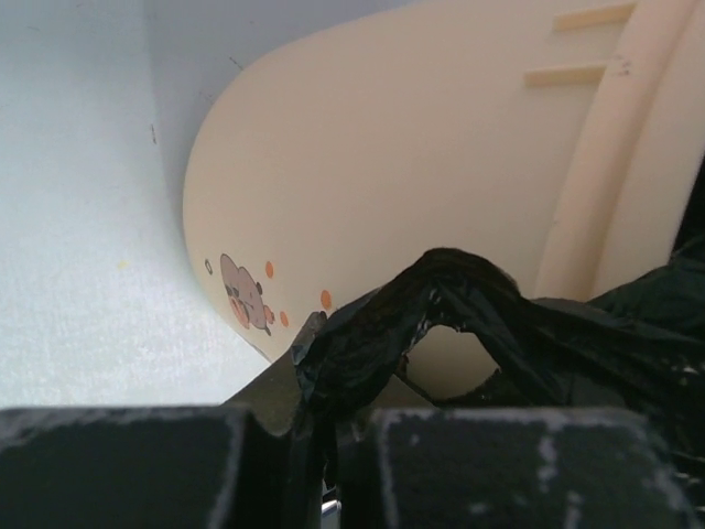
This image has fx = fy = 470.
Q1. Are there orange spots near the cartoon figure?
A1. Yes, there are orange spots near the cartoon figure.

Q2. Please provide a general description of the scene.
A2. A smooth, cream-coloured container with a rounded edge lies against a pale surface and bears a small cartoon decoration. Crumpled black plastic extends across the right side towards the dark gripper at the bottom of the view.

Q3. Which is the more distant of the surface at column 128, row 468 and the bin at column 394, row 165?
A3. The bin at column 394, row 165

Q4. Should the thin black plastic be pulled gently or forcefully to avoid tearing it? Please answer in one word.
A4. Gently

